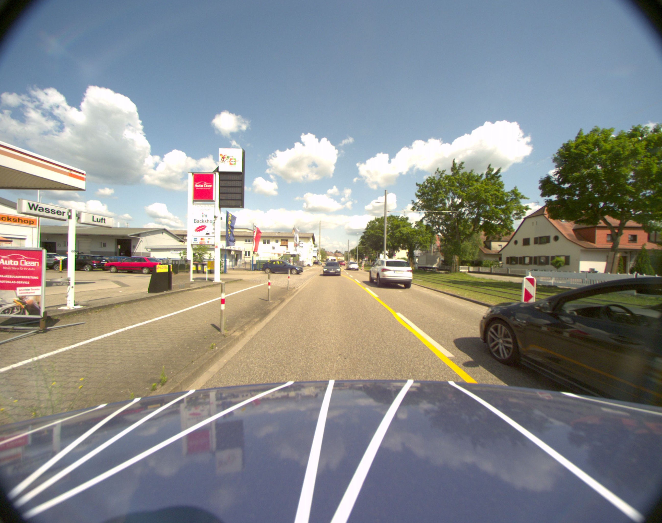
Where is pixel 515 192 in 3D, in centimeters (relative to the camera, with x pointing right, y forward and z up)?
(2060, 2608, 805)

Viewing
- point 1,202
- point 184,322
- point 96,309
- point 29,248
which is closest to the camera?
point 184,322

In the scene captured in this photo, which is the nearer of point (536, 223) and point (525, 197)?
point (525, 197)

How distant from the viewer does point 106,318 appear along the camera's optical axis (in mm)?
5753

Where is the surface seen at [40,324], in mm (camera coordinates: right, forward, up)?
(-5085, 4050, -1058)

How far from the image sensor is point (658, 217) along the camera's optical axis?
37.2ft

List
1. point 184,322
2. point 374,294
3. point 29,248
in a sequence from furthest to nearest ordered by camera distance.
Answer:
point 29,248 > point 374,294 > point 184,322

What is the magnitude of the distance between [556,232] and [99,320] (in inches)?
1706

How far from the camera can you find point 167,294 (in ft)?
29.2

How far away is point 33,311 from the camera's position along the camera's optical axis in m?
4.03

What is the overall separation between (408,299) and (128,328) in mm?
8837

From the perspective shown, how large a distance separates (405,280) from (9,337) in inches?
456

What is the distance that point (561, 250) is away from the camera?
29765mm

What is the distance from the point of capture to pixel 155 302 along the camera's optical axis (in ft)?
25.7

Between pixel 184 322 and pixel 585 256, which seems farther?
pixel 585 256

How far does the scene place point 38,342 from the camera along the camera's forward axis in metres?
4.09

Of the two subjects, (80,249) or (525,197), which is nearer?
(525,197)

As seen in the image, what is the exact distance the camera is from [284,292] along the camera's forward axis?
11037mm

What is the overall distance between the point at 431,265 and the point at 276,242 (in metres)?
36.8

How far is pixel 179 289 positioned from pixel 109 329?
6.50m

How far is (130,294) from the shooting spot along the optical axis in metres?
9.59

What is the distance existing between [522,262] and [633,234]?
35.9 ft

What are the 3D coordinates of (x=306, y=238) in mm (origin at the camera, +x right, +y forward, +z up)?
(-6418, 58115, 6326)
